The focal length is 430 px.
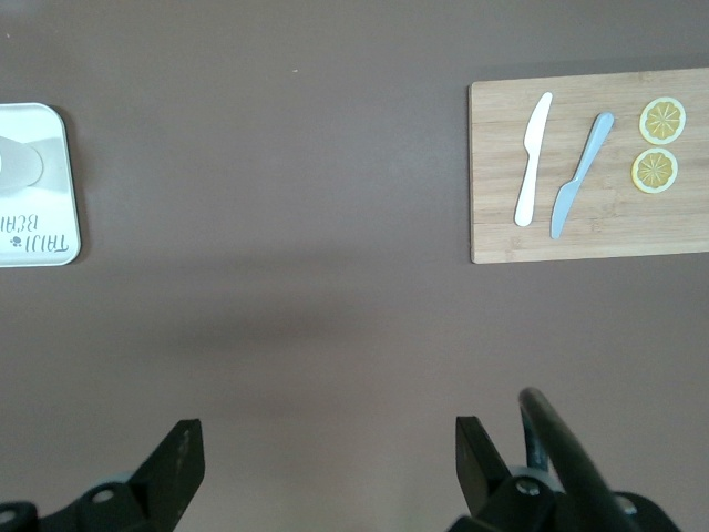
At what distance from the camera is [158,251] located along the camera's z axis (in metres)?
0.605

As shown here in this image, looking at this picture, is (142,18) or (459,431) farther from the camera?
(142,18)

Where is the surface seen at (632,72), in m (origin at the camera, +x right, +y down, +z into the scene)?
(0.359, -0.255, 0.555)

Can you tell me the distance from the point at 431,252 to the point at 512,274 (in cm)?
11.8

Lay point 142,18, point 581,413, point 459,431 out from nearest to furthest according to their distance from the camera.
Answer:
point 459,431 < point 142,18 < point 581,413

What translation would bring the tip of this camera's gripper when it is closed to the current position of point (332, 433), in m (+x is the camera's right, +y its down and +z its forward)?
(-0.026, 0.189, 0.477)

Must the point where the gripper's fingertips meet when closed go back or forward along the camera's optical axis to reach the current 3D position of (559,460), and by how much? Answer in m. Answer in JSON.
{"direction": "back", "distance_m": 0.051}

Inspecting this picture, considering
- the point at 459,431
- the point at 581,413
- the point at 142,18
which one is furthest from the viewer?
the point at 581,413

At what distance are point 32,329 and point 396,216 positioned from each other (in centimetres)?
55.7

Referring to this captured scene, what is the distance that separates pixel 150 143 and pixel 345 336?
1.246ft

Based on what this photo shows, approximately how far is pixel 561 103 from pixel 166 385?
2.220 ft

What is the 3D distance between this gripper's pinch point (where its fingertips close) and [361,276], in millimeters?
444

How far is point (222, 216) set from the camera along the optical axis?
1.956ft

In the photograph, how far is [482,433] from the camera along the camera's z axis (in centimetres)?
13.3

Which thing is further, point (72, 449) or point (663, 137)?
point (72, 449)

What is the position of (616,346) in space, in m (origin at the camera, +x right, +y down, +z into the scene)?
(0.373, 0.113, 0.612)

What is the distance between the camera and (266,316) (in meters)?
0.616

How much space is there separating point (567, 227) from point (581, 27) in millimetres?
259

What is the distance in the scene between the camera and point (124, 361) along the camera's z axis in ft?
2.068

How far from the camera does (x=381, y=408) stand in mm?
633

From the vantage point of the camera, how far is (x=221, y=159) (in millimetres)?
584

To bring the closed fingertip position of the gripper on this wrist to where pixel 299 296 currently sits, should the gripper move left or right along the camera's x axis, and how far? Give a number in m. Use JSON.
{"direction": "left", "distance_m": 0.071}

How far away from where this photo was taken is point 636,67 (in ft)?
1.820

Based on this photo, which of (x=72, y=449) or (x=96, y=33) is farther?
(x=72, y=449)

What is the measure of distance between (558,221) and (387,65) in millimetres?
309

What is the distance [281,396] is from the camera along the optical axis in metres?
0.633

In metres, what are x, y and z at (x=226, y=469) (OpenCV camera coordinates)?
(-0.200, 0.309, 0.653)
